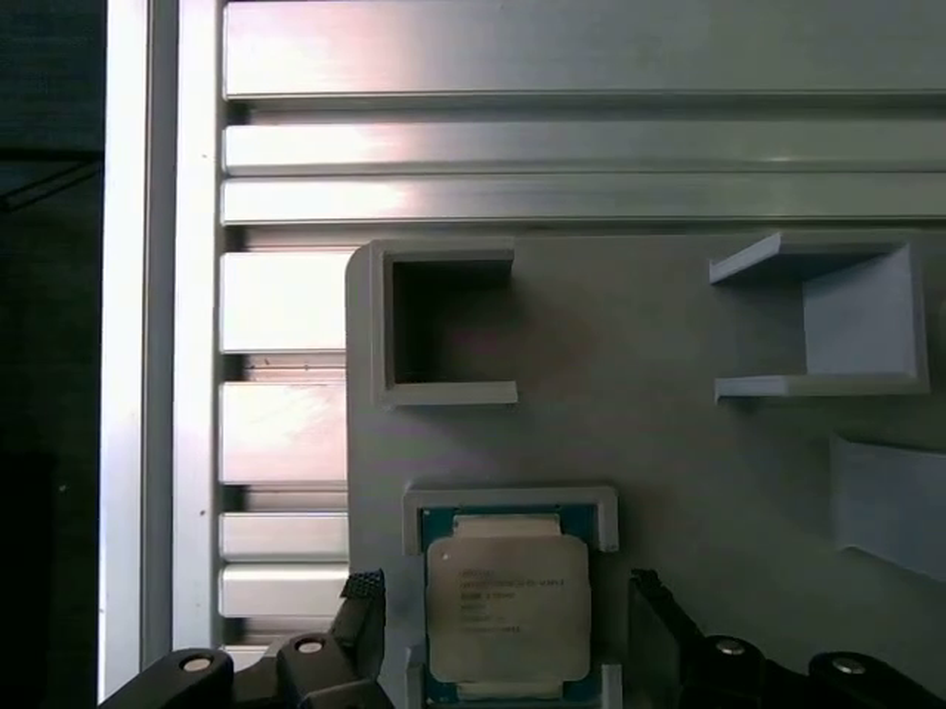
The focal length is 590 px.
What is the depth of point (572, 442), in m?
0.17
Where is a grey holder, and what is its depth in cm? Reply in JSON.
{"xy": [862, 288], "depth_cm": 14.6}
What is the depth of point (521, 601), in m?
0.15
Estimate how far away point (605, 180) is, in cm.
18.1
